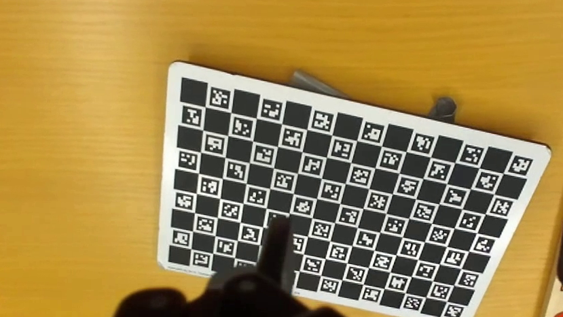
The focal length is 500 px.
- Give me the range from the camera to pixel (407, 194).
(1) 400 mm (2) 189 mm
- (1) 400 mm
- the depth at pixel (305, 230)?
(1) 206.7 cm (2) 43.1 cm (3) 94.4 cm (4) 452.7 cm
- (2) 43.1 cm
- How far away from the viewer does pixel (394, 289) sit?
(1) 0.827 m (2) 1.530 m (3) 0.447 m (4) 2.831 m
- (3) 0.447 m
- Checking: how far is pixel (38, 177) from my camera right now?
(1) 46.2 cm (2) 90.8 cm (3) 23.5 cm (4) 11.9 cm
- (1) 46.2 cm
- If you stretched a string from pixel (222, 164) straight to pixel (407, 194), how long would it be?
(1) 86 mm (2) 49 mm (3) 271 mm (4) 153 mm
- (4) 153 mm
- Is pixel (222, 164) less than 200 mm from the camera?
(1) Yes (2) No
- (2) No
